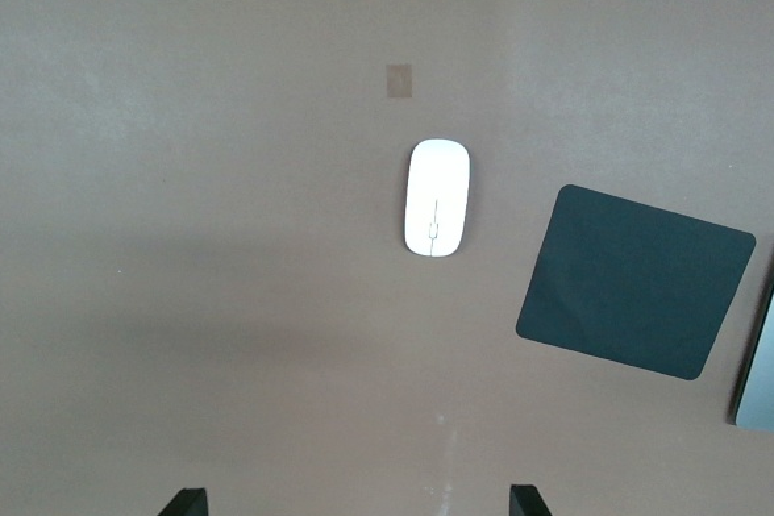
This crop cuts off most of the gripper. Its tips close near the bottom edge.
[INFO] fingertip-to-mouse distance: 37.4 cm
